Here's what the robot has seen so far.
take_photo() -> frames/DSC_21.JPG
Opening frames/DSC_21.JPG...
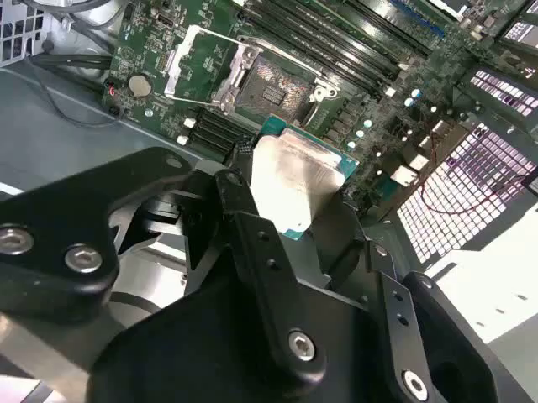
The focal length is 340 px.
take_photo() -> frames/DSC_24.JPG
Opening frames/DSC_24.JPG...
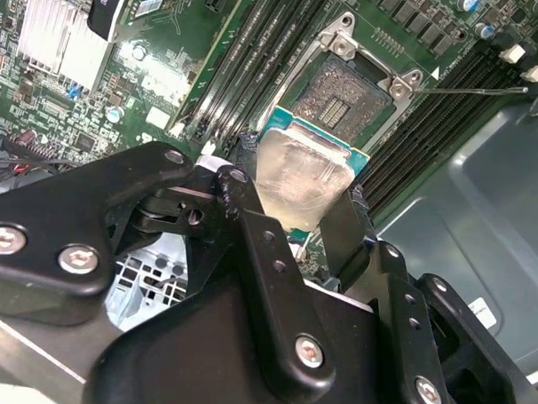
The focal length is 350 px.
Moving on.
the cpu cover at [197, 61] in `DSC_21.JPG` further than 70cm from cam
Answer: No
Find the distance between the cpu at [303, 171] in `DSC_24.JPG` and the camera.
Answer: 14.4cm
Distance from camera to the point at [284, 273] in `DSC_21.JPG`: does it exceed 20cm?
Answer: No
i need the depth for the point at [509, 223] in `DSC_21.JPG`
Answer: 22.2cm
